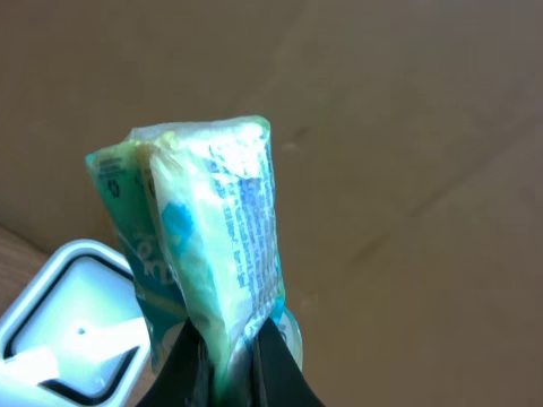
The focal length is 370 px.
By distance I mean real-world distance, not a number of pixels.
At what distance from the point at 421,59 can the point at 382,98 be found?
2.8 cm

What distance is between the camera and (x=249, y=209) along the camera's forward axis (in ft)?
0.260

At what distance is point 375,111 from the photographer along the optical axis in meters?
0.224

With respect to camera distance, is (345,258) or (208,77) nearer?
(208,77)

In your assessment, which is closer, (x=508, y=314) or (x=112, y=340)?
(x=112, y=340)

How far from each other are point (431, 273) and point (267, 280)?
9.35 inches

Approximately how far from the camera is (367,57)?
20.8 centimetres

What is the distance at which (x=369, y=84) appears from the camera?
21.6cm

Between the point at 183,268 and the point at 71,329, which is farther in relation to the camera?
the point at 71,329

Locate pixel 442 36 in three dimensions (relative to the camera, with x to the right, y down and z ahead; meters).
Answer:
(0.089, -0.087, 0.198)

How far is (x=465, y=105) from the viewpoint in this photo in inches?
8.52

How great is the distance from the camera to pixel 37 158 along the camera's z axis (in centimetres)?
27.6

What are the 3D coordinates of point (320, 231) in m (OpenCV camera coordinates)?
(0.036, 0.021, 0.279)

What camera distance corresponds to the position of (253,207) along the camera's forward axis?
0.263 ft

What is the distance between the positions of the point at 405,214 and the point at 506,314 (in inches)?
5.01

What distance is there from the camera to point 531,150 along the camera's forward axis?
0.227 metres

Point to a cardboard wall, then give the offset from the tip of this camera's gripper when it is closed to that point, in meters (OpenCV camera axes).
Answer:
(427, 113), offset (0.098, -0.087, 0.127)

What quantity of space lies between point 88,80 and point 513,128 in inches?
10.40
